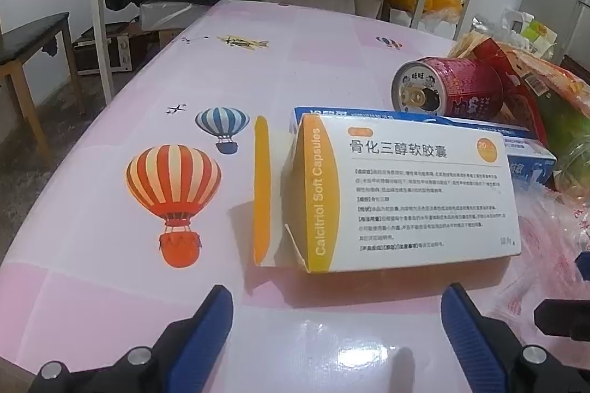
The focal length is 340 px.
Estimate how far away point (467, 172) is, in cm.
16.0
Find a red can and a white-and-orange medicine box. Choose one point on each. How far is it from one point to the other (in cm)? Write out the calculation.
Red can: pixel (451, 85), depth ≈ 23.1 cm
White-and-orange medicine box: pixel (407, 194), depth ≈ 15.1 cm
Difference across the image ≈ 10.0 cm
Depth difference = 23.1 - 15.1 = 8.0 cm
Distance = sqrt(difference across the image^2 + depth difference^2) = sqrt(10.0^2 + 8.0^2) = 12.8 cm
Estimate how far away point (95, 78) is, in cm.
117.3
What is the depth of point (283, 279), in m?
0.15
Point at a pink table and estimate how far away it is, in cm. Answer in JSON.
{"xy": [107, 294], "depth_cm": 12.5}
